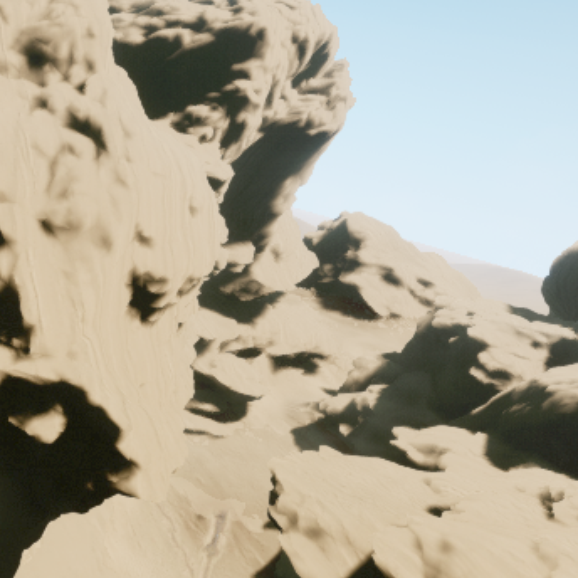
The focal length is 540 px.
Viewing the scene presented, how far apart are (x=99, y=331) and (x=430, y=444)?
1281 inches

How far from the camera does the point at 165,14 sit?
5060 centimetres

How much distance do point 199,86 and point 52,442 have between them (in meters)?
36.9

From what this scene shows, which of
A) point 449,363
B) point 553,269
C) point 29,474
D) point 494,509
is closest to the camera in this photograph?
point 29,474

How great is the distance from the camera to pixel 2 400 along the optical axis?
25334 millimetres

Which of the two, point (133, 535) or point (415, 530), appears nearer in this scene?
point (415, 530)

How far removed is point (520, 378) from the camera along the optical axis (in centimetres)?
5860

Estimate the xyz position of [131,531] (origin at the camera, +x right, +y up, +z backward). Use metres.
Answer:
(-14.44, -22.01, -46.86)

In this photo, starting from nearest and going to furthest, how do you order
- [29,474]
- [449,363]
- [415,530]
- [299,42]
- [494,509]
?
1. [29,474]
2. [415,530]
3. [494,509]
4. [299,42]
5. [449,363]

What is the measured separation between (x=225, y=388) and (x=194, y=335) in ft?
36.7

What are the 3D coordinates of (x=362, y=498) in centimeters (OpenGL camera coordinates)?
(425, -1307, -3462)

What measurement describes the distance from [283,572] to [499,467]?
2013 centimetres

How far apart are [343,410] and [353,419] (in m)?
1.59

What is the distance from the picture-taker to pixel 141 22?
162 feet

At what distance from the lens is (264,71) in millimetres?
53042

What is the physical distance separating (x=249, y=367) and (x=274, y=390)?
924 centimetres

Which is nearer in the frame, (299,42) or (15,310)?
(15,310)

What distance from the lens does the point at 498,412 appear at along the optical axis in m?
54.7

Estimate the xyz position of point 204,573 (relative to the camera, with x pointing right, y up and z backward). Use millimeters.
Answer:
(-7678, -24902, -46170)

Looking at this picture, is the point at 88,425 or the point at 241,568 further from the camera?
the point at 241,568

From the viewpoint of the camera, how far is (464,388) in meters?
61.5

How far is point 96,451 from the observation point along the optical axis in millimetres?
26177

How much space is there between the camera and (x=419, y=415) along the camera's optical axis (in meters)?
61.5
